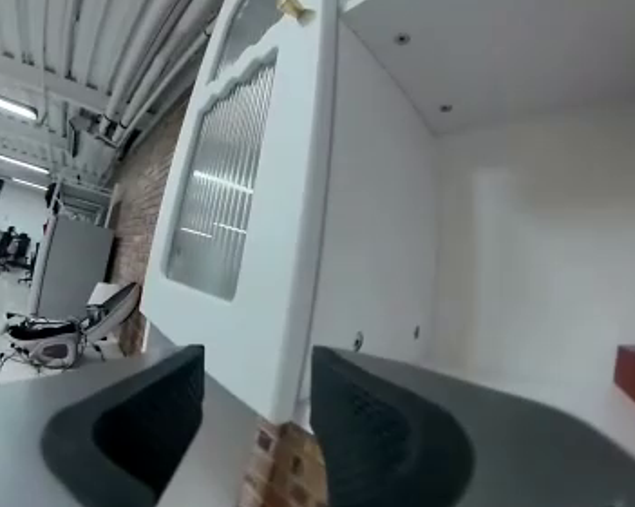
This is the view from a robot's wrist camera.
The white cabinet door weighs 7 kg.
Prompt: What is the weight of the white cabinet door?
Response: The white cabinet door weighs 7 kg.

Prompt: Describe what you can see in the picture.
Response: Two dark gripper fingers are in front of an open white cabinet with a ribbed glass panel in its door, with a reddish object at the right edge and a brick wall, ceiling pipes and strip lights in the background.

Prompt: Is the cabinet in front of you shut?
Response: No, it's open.

Prompt: How far apart, point to point, are the surface at (248, 76) and the small brass knob at (295, 9)? I need it in m. A rough figure will do. Number only.
Response: 0.10

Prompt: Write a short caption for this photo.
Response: A gripper reaches toward an open white cabinet with a ribbed glass door in an industrial-style room.

Prompt: Tell me by how much the surface at (248, 76) is farther from the camera than the small brass knob at (295, 9). I need it in m. A rough figure will do. Number only.
Response: 0.07

